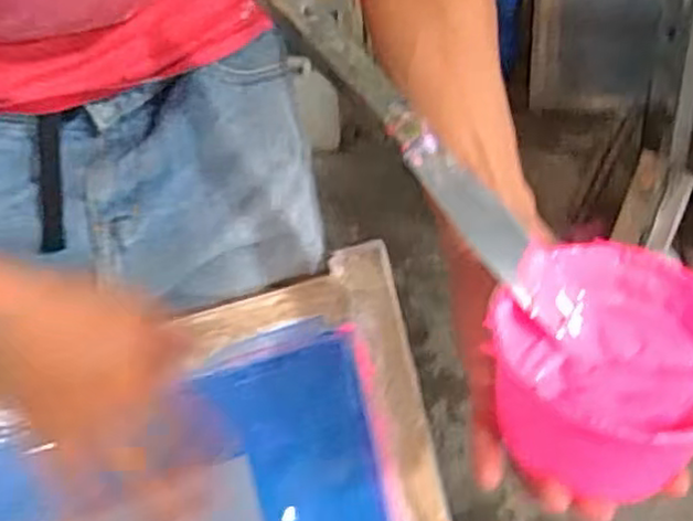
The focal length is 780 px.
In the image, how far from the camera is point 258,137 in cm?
53.1

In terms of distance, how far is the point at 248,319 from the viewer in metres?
0.530

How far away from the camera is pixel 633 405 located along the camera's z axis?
34.2 centimetres

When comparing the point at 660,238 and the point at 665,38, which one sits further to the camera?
the point at 665,38

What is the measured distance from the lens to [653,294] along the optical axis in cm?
38.6

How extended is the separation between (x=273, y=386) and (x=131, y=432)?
0.340 ft

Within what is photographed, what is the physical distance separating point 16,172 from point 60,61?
8.1 centimetres

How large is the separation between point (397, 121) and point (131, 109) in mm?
220

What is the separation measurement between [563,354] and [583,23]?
72.27 inches

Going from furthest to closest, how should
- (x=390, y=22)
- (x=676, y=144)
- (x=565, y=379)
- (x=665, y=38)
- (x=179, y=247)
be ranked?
(x=665, y=38)
(x=676, y=144)
(x=179, y=247)
(x=390, y=22)
(x=565, y=379)

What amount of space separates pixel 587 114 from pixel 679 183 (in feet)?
2.673

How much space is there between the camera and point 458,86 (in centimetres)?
44.1

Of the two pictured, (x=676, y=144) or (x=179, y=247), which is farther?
(x=676, y=144)

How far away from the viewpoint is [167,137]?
19.39 inches

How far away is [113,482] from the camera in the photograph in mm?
488

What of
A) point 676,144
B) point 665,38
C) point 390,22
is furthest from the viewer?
point 665,38

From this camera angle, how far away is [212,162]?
0.526 metres

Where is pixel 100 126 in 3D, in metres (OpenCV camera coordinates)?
(-0.156, -0.086, 0.500)

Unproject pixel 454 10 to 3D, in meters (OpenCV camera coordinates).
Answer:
(0.062, -0.144, 0.441)

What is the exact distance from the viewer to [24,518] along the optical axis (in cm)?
48.3

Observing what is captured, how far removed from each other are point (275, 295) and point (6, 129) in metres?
0.198

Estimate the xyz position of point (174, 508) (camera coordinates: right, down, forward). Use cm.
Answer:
(-10.0, 14.4, 46.7)
